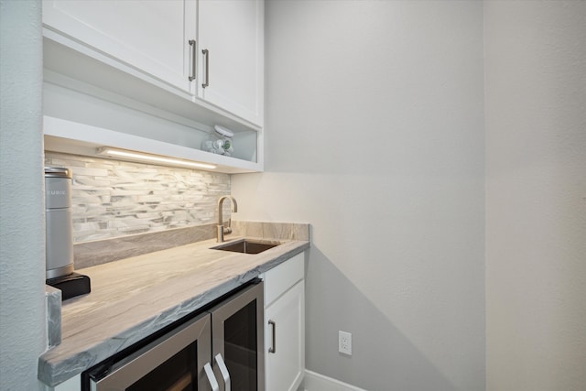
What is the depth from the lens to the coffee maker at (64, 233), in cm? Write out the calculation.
Opposite edges: (47, 166), (71, 298)
True span across the view ≈ 37.0 cm
Span in pixels = √((71 − 47)² + (298 − 166)²) = 134 px
Focal length ≈ 230 px
Depth = focal length × true span ÷ span in pixels = 230 × 37.0 ÷ 134 = 63.5 cm
